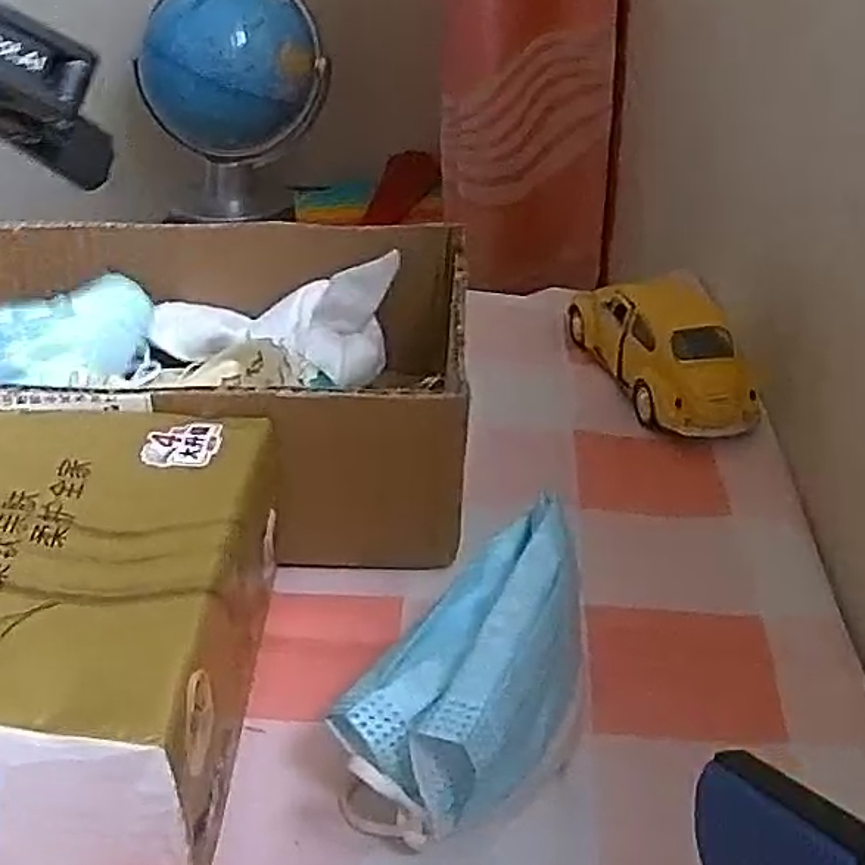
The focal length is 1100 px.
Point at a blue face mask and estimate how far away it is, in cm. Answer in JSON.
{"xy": [478, 696], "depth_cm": 23.0}
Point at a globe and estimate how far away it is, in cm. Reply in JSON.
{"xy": [233, 64], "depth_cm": 106.6}
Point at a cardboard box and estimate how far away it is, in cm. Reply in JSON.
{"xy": [372, 469], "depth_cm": 32.6}
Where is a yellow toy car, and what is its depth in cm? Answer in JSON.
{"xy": [666, 344], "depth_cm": 41.6}
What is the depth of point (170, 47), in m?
1.069
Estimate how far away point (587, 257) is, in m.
0.934
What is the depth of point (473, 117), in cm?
86.6
